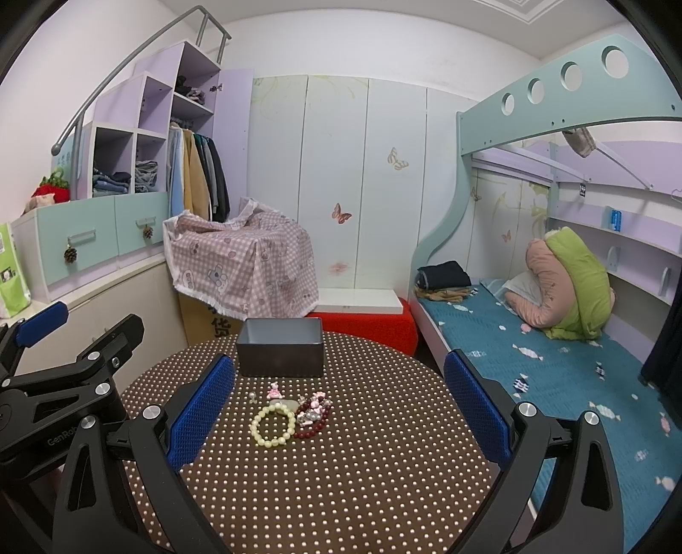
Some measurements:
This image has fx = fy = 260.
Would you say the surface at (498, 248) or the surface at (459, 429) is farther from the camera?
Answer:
The surface at (498, 248) sits farther back.
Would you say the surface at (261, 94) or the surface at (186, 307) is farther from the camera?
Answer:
The surface at (261, 94) sits farther back.
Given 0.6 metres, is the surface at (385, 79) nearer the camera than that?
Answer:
No.
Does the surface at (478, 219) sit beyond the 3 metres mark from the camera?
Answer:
No.
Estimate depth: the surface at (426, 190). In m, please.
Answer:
Approximately 1.60 metres.
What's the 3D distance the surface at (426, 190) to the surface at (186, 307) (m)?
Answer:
approx 1.57 metres
